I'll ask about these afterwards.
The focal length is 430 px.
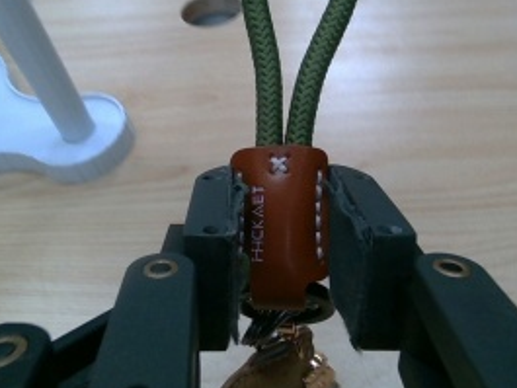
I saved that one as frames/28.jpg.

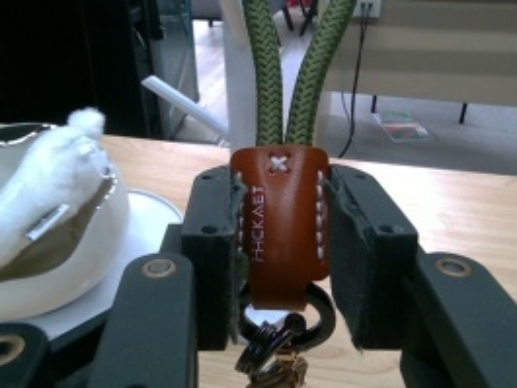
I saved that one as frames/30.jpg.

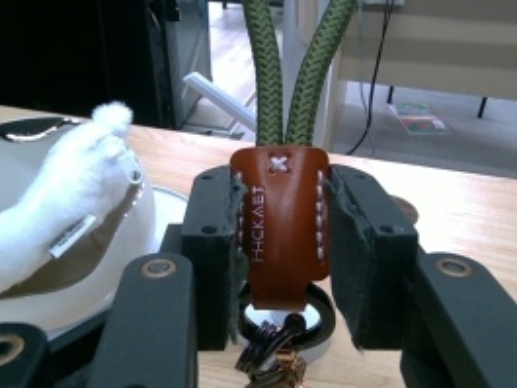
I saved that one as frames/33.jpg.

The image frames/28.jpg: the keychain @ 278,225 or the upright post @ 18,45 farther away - The upright post
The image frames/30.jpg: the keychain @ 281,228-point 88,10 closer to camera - The keychain @ 281,228
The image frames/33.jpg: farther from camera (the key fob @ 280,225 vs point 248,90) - Point 248,90
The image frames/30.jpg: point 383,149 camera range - 1776 mm
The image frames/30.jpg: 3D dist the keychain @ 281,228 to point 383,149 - 1774 mm
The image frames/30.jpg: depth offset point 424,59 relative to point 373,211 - 1253 mm
